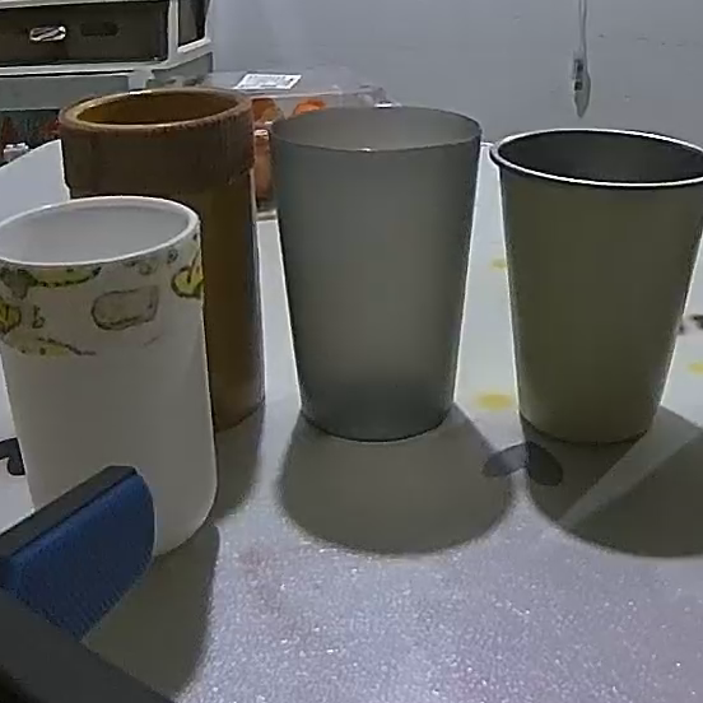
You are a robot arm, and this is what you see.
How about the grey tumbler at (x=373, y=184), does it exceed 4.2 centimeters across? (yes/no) yes
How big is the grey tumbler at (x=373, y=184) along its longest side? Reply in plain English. In real life, the grey tumbler at (x=373, y=184) is about 12.8 centimeters long.
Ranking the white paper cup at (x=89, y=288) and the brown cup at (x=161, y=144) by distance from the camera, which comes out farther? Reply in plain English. Between the white paper cup at (x=89, y=288) and the brown cup at (x=161, y=144), the one lying at greater depth is the brown cup.
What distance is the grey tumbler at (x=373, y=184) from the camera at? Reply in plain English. The range from the camera to the grey tumbler at (x=373, y=184) is 31.2 centimeters.
